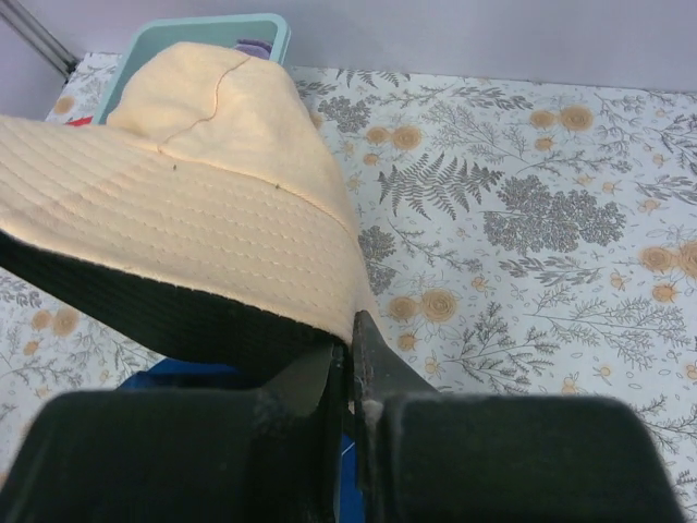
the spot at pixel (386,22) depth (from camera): 553 mm
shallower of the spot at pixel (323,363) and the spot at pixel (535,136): The spot at pixel (323,363)
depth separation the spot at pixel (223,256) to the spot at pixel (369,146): 452 mm
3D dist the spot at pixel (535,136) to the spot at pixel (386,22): 244 mm
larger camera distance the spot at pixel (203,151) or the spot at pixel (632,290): The spot at pixel (632,290)
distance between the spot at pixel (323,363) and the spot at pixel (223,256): 56 mm
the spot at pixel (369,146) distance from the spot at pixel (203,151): 447 mm
